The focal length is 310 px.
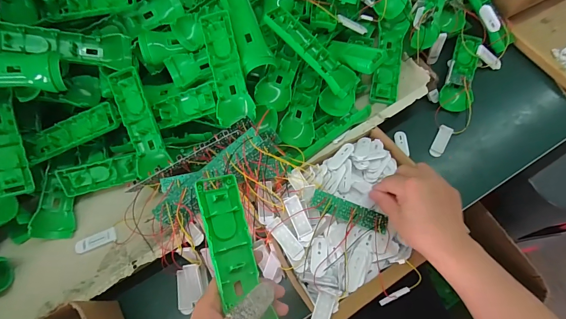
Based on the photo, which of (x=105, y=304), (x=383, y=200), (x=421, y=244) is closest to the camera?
(x=421, y=244)

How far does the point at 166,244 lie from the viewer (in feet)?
1.340

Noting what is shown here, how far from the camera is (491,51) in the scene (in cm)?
52.0

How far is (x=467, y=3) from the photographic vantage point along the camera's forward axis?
51.6 cm

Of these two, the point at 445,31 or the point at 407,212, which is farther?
the point at 445,31

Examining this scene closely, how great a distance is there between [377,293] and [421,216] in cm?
11.1

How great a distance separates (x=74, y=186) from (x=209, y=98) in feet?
0.757

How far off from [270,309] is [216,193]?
0.126m

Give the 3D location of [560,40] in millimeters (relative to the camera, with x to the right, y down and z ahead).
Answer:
(475, -202, 516)

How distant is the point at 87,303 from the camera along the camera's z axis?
374 millimetres

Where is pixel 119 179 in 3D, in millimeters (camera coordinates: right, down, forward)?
(-240, 30, 461)

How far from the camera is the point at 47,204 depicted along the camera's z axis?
17.51 inches

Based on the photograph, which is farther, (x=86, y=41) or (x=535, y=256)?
(x=535, y=256)

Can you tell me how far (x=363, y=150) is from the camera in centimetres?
42.8

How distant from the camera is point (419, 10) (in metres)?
0.498

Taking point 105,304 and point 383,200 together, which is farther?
point 105,304

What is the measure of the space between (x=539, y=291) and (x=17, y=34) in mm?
974

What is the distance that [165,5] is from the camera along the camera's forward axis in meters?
0.450

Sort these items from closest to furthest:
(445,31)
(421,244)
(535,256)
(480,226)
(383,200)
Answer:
(421,244) < (383,200) < (445,31) < (480,226) < (535,256)

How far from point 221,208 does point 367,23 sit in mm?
388

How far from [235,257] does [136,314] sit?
21.7cm

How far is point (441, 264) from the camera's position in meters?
0.305

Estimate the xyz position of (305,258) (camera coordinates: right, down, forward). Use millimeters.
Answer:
(29, 124, 382)
